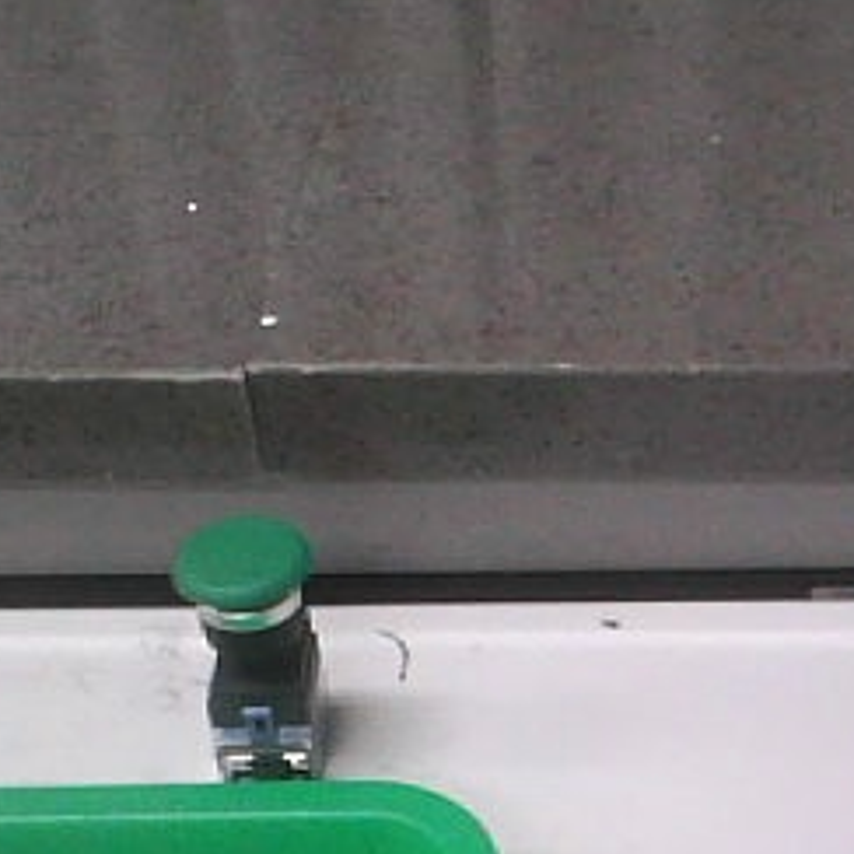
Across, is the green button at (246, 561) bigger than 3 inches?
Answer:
no
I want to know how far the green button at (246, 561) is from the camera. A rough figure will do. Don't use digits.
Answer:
nineteen inches
